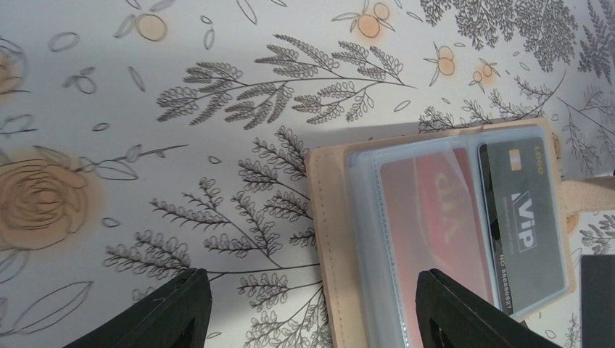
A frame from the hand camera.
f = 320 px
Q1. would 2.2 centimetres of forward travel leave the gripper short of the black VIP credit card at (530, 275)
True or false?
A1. true

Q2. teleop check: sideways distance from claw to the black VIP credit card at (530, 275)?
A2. right 11.3 centimetres

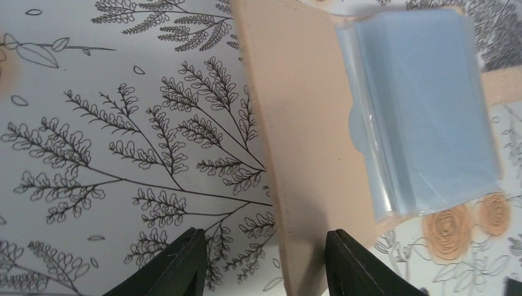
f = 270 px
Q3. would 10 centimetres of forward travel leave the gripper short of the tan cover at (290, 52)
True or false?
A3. false

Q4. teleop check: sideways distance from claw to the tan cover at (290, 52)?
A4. right 0.9 centimetres

